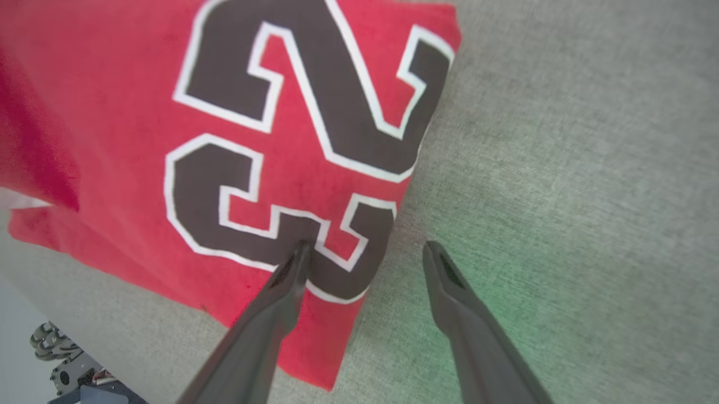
Prompt: I want to know how far the point at (x=408, y=265) is from the camera. Measure in inches. Just the number.
Response: 4.5

Prompt: I want to know how far the point at (x=113, y=347) is from the camera. Measure in inches. Just the number.
Response: 6.4

Prompt: I want to know how far the point at (x=575, y=173) is from the camera. Measure in inches. Just the number.
Response: 4.0

Prompt: I want to know how far the point at (x=443, y=124) is from the camera. Measure in inches. Just the number.
Response: 4.3

Prompt: I want to know how far the point at (x=159, y=320) is from the camera. Measure in inches. Just the number.
Response: 5.9

